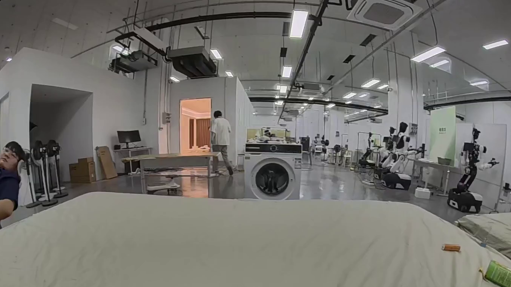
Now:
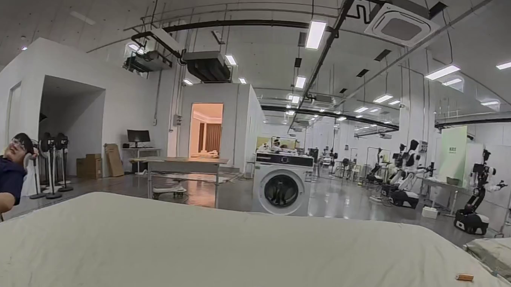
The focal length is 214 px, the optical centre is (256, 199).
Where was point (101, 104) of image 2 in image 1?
[89, 107]
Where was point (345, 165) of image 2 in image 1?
[337, 151]
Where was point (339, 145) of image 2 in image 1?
[329, 132]
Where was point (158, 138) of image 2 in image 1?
[149, 137]
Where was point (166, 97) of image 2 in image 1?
[153, 96]
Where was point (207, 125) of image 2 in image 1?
[196, 121]
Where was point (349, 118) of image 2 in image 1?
[338, 105]
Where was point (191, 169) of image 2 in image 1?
[182, 164]
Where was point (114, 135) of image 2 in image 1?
[104, 137]
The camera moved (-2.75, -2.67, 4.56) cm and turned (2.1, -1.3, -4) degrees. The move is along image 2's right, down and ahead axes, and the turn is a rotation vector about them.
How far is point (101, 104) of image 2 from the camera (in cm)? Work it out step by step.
Same point in image 1: (89, 107)
Lens distortion: too large to triangulate
Estimated depth ≈ 424.1 cm
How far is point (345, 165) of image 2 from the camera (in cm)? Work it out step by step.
Same point in image 1: (337, 151)
Lens distortion: too large to triangulate
Estimated depth ≈ 759.2 cm
